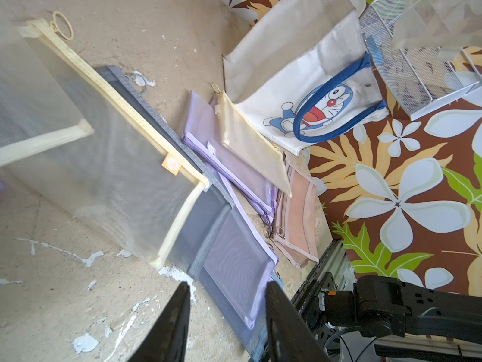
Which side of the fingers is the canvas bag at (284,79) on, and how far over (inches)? Right 3.9 in.
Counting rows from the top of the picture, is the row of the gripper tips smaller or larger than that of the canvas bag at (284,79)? Larger.
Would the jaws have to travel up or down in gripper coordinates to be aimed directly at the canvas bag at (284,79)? Up.
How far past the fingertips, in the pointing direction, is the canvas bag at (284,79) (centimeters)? 33.4 cm.
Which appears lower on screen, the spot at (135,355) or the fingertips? The spot at (135,355).
